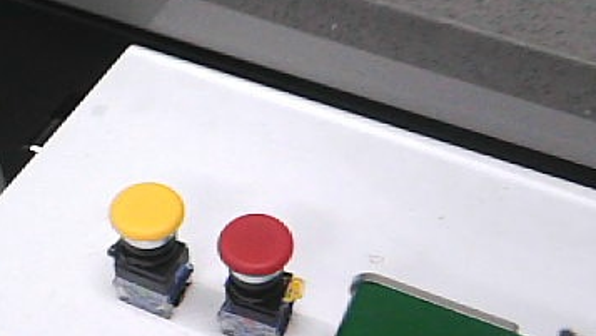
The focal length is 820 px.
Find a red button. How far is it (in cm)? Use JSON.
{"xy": [252, 243], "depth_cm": 40.5}
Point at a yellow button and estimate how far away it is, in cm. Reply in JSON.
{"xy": [146, 209], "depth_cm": 41.6}
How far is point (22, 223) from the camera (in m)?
0.501
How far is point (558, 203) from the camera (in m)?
0.536
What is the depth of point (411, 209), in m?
0.524
